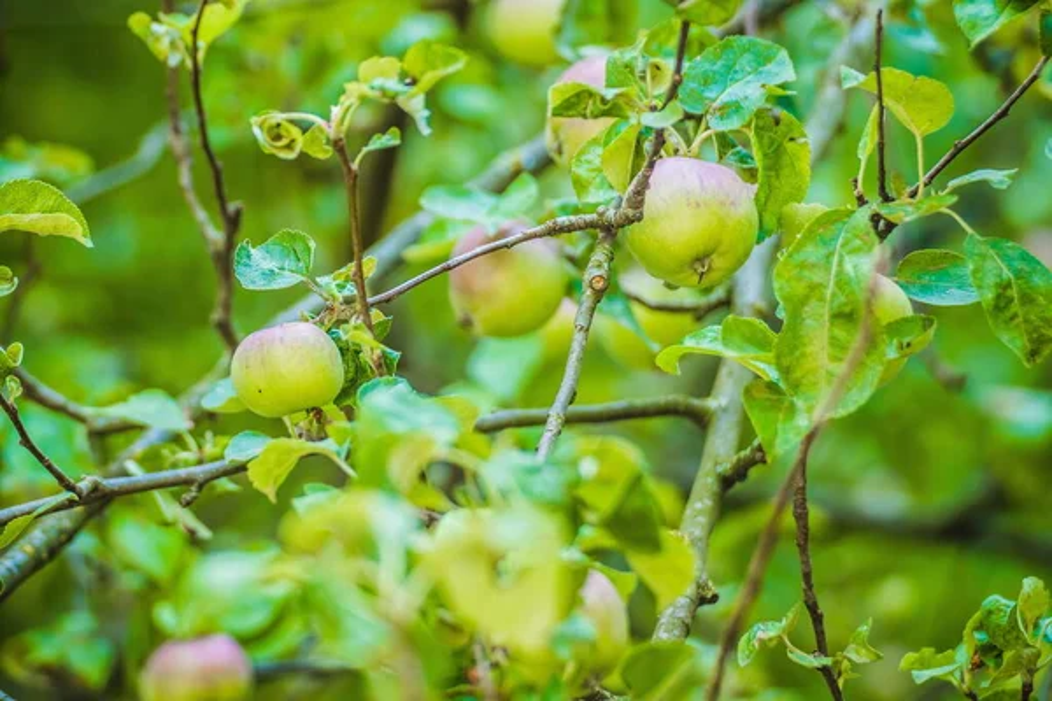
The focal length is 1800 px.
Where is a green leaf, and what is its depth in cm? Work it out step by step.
Location: (828, 311)
Endpoints: (833, 211), (833, 414)
Size in the image = 414 - 211 = 203 px
Real size ≈ 8.0 cm
Depth = focal length × real size / size in the image = 1800 × 8.0 / 203 = 70.9 cm
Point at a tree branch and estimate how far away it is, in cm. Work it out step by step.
Location: (739, 375)
Endpoints: (665, 638), (860, 18)
Size in the image = √((860 - 665)² + (638 - 18)²) = 650 px
Real size ≈ 34.9 cm
Depth = focal length × real size / size in the image = 1800 × 34.9 / 650 = 96.6 cm
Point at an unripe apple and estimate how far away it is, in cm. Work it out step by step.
Location: (695, 223)
Endpoints: (672, 283), (716, 163)
Size in the image = √((716 - 672)² + (283 - 163)²) = 128 px
Real size ≈ 5.6 cm
Depth = focal length × real size / size in the image = 1800 × 5.6 / 128 = 78.8 cm
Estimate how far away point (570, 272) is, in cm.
98.8
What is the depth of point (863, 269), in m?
0.708
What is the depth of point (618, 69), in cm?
77.9
